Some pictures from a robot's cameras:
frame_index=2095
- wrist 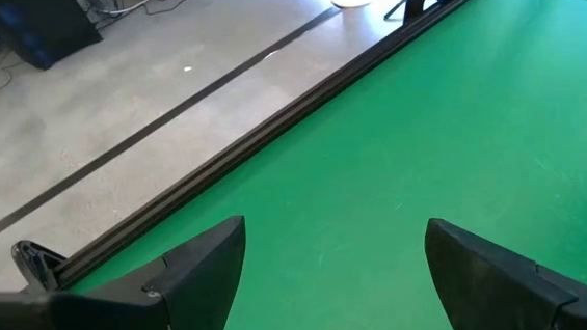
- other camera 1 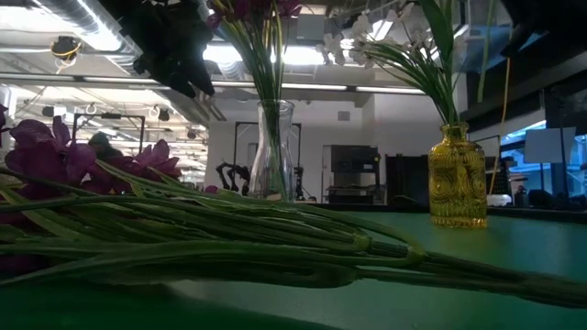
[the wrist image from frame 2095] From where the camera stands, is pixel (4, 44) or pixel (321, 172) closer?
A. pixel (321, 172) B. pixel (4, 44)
A
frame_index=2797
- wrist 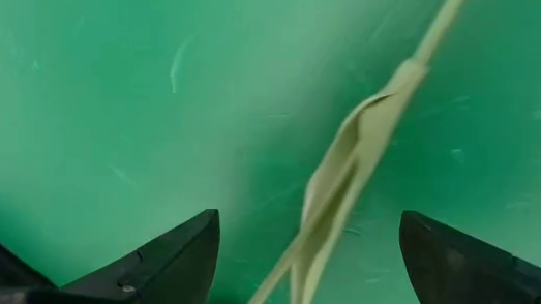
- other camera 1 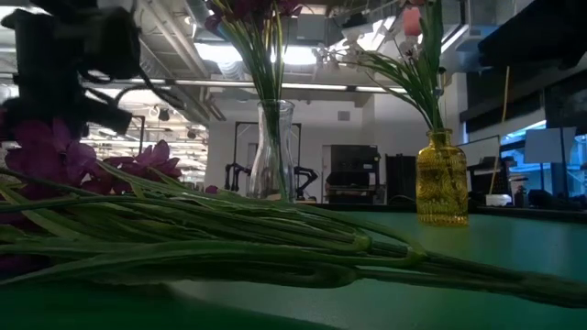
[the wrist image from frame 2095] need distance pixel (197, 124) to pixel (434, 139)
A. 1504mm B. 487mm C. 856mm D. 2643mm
A
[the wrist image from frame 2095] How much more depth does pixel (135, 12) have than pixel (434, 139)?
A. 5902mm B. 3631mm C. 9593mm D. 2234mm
D
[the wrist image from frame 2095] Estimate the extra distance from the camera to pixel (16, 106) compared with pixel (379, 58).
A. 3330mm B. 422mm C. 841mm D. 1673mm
D
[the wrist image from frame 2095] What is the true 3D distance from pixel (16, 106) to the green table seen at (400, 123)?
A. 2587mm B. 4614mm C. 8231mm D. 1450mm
A
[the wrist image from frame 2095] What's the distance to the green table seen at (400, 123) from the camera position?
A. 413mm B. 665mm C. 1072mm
A
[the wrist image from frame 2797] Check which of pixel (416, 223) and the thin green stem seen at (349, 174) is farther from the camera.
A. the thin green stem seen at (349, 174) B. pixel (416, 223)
A
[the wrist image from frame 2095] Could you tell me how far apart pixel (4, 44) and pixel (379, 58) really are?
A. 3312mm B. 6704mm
A
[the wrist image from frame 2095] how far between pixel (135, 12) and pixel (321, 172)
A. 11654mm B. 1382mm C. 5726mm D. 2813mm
D
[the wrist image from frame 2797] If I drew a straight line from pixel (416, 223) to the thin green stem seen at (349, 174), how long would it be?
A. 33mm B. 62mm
A
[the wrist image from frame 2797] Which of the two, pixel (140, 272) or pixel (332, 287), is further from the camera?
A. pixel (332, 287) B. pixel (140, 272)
A
